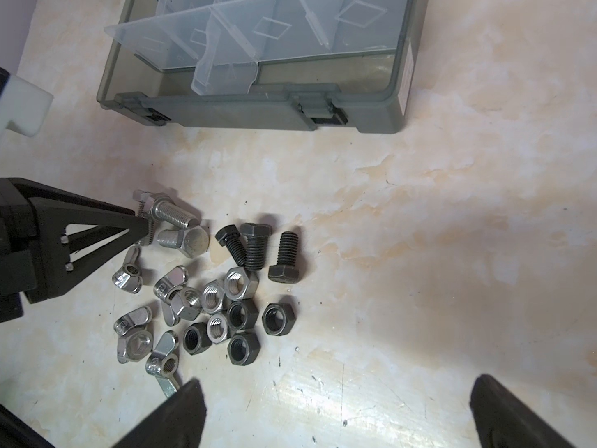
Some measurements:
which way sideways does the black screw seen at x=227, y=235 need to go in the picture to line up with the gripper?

right

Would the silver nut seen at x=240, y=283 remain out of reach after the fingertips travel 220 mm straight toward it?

no

